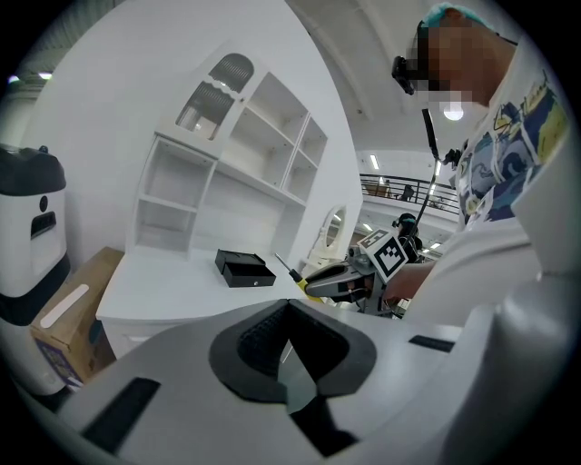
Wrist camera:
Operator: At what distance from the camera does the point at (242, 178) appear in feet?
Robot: 2.5
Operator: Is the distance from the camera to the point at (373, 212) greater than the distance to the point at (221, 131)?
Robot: Yes
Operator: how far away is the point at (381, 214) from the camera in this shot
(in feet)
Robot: 12.0
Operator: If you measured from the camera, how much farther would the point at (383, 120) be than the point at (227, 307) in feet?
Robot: 8.3
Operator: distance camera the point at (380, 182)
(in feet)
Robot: 12.9
